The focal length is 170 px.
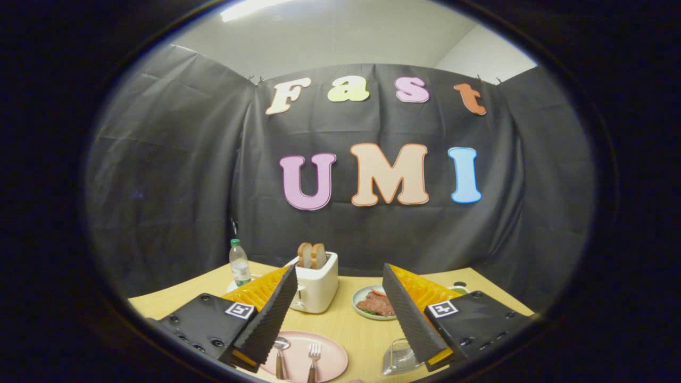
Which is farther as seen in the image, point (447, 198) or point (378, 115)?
point (378, 115)

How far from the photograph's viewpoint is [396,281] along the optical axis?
10.9 centimetres

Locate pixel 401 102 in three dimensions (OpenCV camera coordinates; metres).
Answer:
(0.302, -0.583, 0.760)

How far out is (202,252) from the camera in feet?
2.371

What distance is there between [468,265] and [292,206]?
968mm

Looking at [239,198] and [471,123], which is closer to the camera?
[471,123]

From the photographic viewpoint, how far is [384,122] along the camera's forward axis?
775mm

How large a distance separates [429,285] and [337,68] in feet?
4.288

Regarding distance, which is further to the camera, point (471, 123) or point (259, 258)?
point (259, 258)

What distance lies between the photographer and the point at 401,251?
735 mm

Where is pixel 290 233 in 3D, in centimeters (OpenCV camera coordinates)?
(-28.0, 20.9, 85.1)

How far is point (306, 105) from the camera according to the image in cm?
87.0

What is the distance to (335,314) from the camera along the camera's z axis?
0.408 metres

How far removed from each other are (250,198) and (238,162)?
0.302 metres

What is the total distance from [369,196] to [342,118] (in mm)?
481

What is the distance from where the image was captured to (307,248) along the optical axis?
0.507m

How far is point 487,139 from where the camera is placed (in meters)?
0.648
